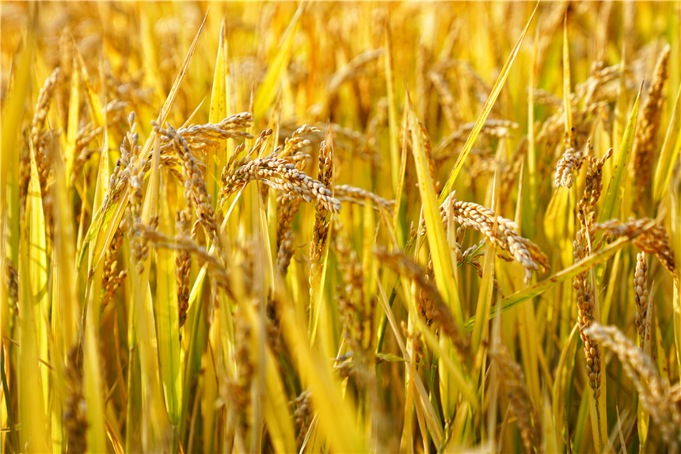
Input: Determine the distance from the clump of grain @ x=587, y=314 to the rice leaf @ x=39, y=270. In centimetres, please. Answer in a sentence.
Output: Measured point to point, the clump of grain @ x=587, y=314 and the rice leaf @ x=39, y=270 are 34.7 cm apart.
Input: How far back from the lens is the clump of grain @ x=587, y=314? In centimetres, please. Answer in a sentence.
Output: Along the camera's viewing axis, the clump of grain @ x=587, y=314 is 32.2 cm out.
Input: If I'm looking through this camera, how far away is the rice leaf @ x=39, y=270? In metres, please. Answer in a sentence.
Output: The camera sees the rice leaf @ x=39, y=270 at a depth of 0.395 m.
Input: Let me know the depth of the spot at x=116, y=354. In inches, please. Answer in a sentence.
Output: The spot at x=116, y=354 has a depth from the camera of 18.1 in.
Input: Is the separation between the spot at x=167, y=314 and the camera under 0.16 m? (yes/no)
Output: No
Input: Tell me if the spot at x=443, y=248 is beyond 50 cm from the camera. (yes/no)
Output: No
